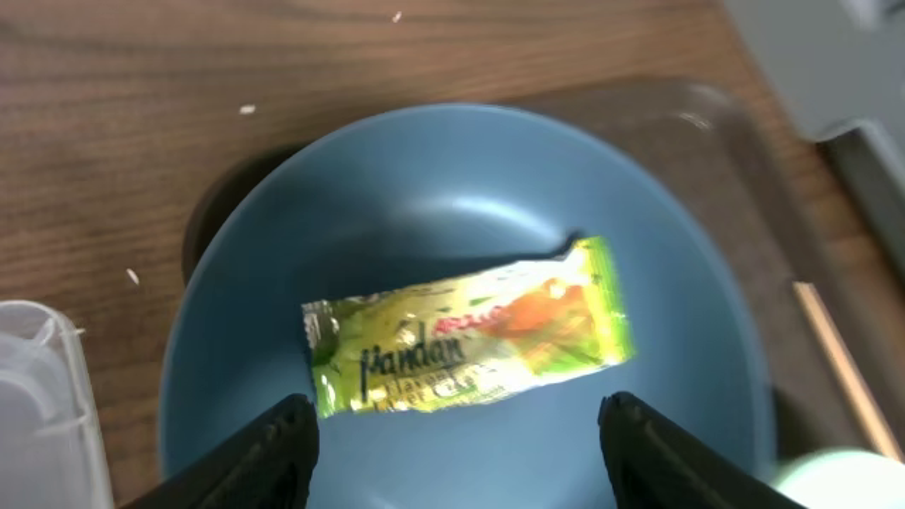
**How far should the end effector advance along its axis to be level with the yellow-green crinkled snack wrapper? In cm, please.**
7

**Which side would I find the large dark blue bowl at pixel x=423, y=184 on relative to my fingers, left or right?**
left

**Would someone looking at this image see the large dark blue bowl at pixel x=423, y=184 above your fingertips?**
Yes

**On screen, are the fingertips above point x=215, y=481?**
Yes

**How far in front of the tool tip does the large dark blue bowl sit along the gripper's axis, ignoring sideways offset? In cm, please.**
12

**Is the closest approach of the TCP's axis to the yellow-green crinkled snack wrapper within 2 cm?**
No

